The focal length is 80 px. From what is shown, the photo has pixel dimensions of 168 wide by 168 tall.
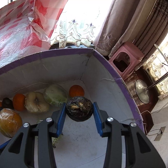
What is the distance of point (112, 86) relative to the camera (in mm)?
144

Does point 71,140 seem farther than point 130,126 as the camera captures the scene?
Yes

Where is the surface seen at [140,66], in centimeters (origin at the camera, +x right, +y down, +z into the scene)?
(93.9, -29.0, 105.3)

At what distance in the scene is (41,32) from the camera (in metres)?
0.163

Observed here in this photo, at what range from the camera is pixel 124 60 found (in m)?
1.193

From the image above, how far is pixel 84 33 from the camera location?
0.844 metres

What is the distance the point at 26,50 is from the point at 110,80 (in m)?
0.172

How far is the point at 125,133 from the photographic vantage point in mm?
63

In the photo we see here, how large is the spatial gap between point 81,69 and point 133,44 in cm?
97.0

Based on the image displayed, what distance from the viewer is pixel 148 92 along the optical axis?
1.072 meters

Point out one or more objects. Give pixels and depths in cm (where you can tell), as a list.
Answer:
- pink stool [125,58]: 116.2 cm
- small dark fruit [7,102]
- dark ball-shaped fruit [79,108]: 10.0 cm
- red checked cloth [2,38]

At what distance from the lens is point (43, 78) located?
16.9cm

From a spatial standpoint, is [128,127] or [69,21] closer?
[128,127]

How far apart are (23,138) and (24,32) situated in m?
0.250

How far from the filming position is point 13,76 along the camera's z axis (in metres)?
0.111

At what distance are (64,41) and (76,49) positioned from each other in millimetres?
873

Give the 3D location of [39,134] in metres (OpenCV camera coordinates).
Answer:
(-0.039, 0.044, 0.051)

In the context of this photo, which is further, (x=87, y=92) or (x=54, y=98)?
(x=87, y=92)
